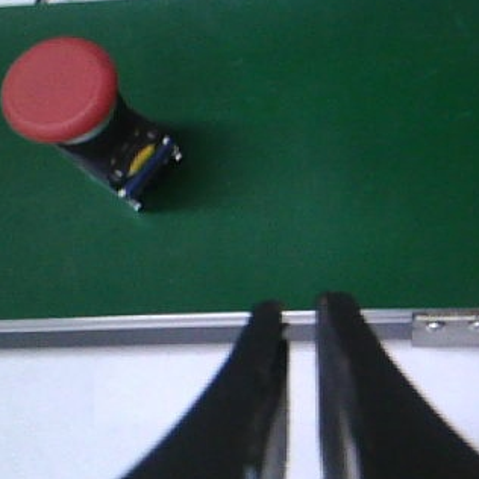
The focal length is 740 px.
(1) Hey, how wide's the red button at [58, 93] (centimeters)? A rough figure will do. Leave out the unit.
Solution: 4
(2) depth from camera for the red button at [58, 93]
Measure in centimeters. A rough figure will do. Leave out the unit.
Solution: 24
